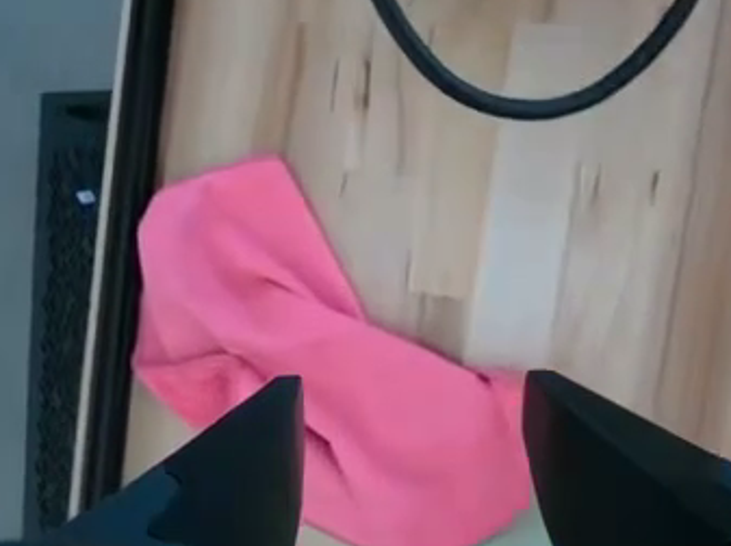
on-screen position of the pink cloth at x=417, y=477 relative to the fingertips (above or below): Below.
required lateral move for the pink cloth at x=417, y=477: Right.
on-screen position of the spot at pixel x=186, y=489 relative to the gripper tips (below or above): Below.
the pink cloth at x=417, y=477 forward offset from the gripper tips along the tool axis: 8.8 in.
